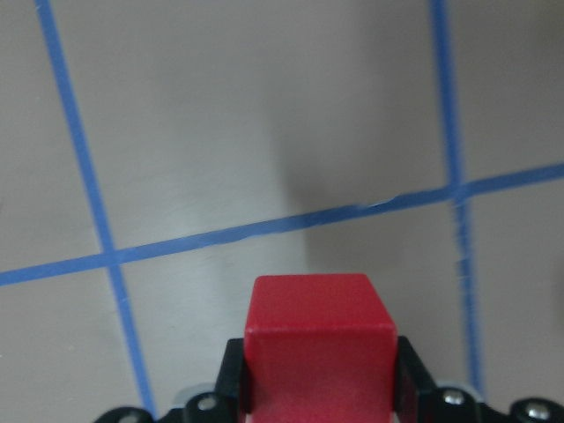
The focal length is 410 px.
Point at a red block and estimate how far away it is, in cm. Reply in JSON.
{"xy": [322, 337], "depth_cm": 13.4}
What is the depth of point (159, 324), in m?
0.297
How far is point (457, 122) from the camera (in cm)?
25.8
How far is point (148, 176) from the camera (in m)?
0.276
